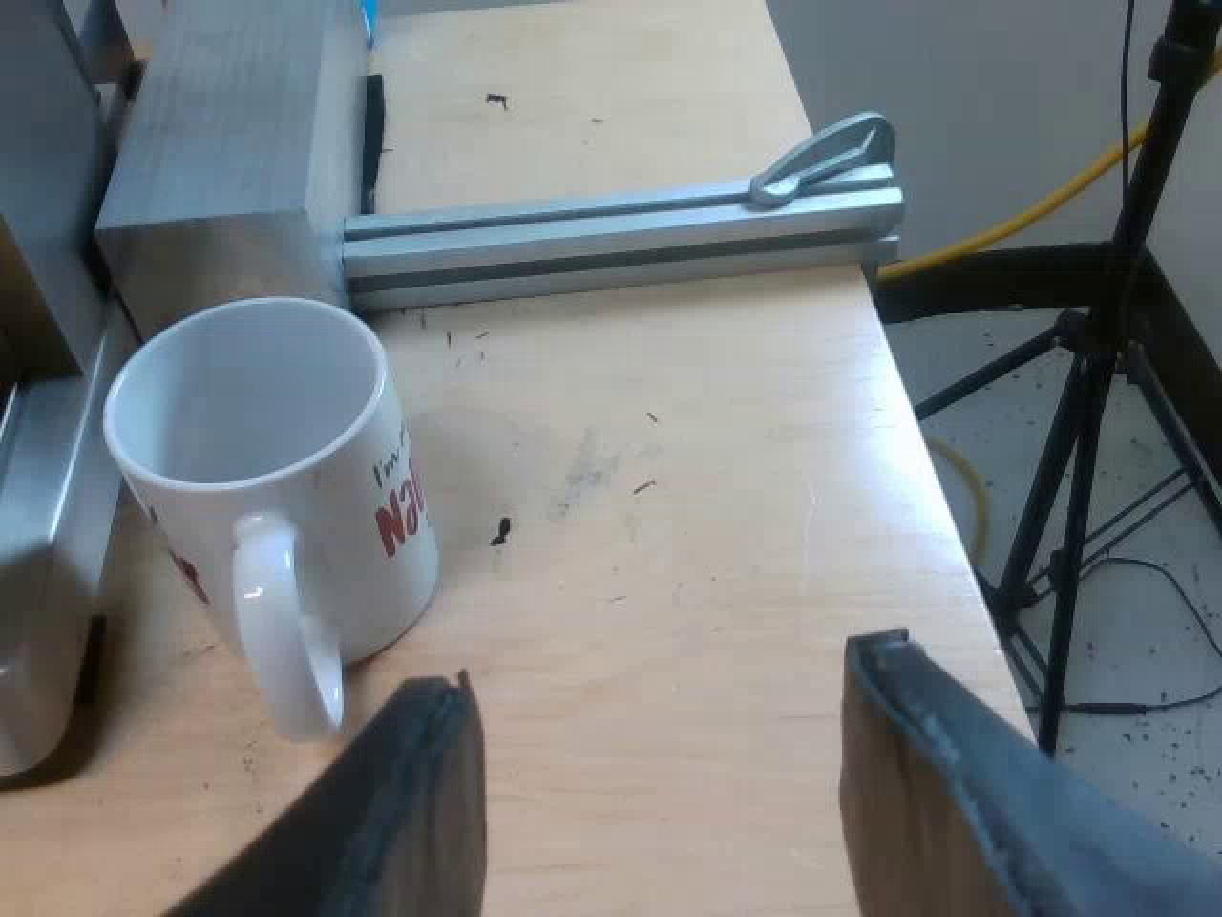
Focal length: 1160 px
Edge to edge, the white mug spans three inches.
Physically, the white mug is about five inches in length.
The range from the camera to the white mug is sixteen inches.
